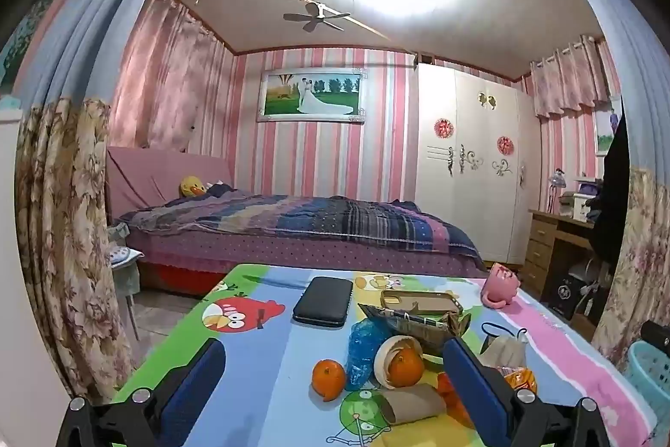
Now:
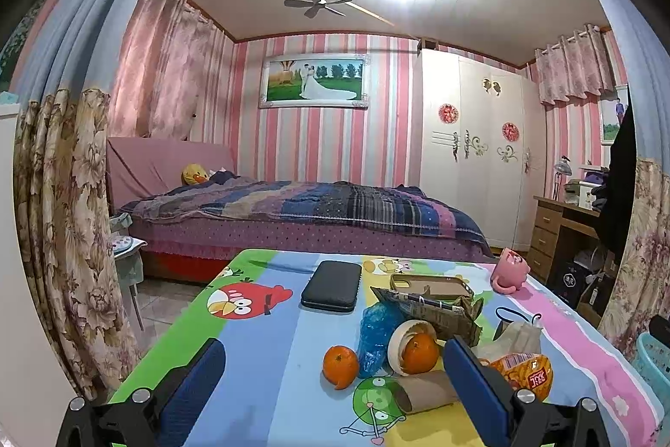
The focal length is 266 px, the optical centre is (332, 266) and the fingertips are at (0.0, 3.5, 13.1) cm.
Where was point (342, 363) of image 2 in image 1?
[330, 376]
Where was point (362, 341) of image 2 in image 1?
[350, 356]
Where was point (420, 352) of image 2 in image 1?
[405, 366]
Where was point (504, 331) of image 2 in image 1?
[490, 346]
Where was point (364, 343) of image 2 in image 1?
[351, 357]
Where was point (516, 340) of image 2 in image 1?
[501, 354]
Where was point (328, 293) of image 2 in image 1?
[320, 309]
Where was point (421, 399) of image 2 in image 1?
[405, 411]
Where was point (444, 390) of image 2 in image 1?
[428, 402]
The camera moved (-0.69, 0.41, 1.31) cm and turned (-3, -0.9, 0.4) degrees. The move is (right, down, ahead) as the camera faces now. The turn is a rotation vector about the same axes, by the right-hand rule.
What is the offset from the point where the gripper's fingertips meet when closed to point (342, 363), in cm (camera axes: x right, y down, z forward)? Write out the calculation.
In image 1: (330, 376)
Lens distortion: small
With the camera's turn undone = (330, 376) rotated by (3, 0.9, -0.4) degrees = (335, 360)
Disparity in x = 335 - 342 = -7 px, too small to triangulate
Estimated depth ≈ 24.1 cm
Right of the camera ≈ 1.0 cm
Down from the camera ≈ 9.3 cm
Offset = (right, down, depth) - fingertips = (1.0, 9.3, 24.1) - (0.0, 3.5, 13.1) = (1.0, 5.8, 11.0) cm
Between the fingers? no
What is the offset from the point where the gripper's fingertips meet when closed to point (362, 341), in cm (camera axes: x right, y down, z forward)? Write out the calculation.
In image 1: (350, 356)
Lens distortion: small
With the camera's turn undone = (350, 356) rotated by (3, 0.9, -0.4) degrees = (354, 341)
Disparity in x = 354 - 362 = -8 px, too small to triangulate
Estimated depth ≈ 27.5 cm
Right of the camera ≈ 3.2 cm
Down from the camera ≈ 8.1 cm
Offset = (right, down, depth) - fingertips = (3.2, 8.1, 27.5) - (0.0, 3.5, 13.1) = (3.2, 4.6, 14.4) cm
Between the fingers? no
